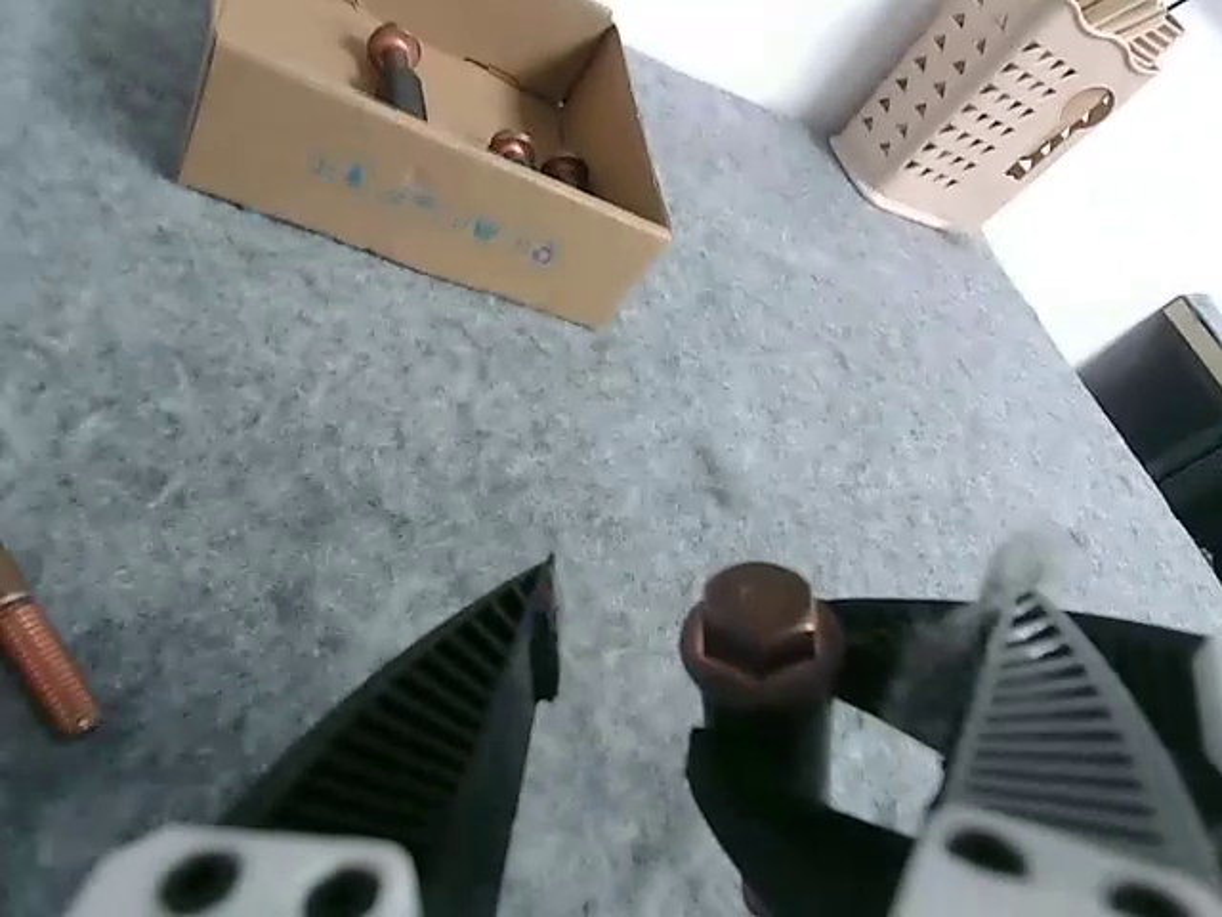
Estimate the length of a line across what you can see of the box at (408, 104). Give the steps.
Physical span ~ 15.3 cm
Edge pixels: (209, 40), (659, 186)
Span in the image = sqrt((659 - 209)**2 + (186 - 40)**2) = 473 px
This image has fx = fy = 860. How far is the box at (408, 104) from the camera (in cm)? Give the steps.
Distance = focal length * physical span / span in the image = 860 * 15.3 / 473 = 27.8 cm
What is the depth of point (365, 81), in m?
0.330
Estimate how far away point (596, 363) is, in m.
0.314
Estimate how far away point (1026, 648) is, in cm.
10.7
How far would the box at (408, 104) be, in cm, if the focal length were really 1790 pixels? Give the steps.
Distance = focal length * physical span / span in the image = 1790 * 15.3 / 473 = 57.9 cm
